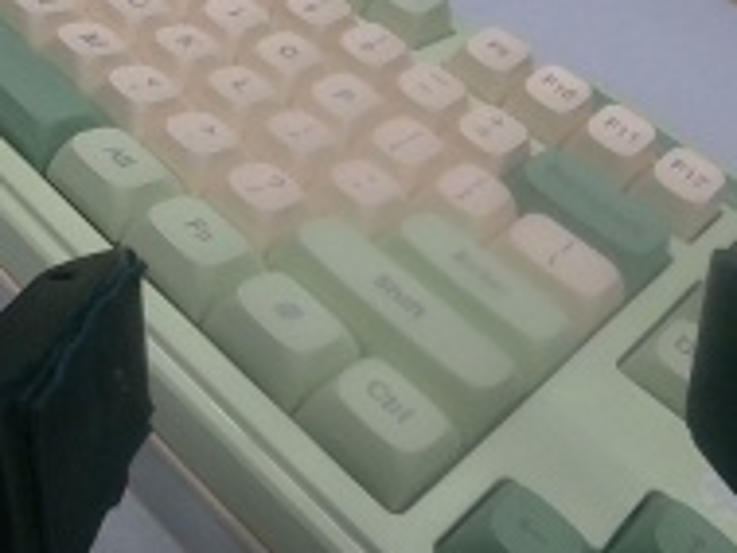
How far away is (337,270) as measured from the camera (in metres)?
0.15

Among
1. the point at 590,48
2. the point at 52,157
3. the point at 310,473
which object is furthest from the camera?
the point at 590,48

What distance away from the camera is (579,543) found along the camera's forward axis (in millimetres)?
126

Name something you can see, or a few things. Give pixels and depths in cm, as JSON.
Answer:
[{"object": "keyboard", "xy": [173, 64], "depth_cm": 18.7}]

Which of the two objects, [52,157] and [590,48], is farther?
[590,48]

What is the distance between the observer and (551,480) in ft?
0.46

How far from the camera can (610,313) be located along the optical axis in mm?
170

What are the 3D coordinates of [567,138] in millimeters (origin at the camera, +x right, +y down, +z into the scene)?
(47, -33, 204)

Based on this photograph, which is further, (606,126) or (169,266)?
(606,126)

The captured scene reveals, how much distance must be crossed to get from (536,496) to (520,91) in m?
0.11

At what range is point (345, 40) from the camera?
20.4 cm

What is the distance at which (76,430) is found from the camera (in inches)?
2.92

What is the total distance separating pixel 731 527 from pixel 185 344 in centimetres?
9.6

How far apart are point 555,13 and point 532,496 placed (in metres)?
0.26

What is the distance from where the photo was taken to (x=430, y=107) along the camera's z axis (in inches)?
7.64

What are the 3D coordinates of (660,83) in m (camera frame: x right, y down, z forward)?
(0.110, -0.072, 0.320)

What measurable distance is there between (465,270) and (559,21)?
207 mm

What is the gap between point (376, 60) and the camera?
0.20 metres
